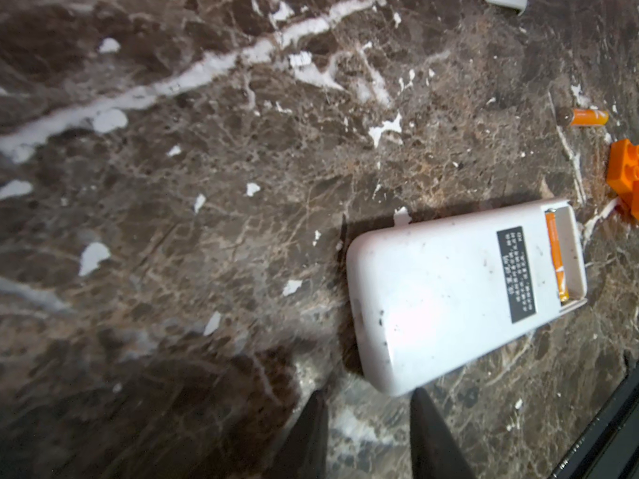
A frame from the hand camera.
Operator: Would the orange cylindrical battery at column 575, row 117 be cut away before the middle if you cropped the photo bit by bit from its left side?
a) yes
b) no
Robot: b
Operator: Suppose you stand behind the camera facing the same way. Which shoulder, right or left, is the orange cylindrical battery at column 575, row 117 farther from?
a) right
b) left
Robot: b
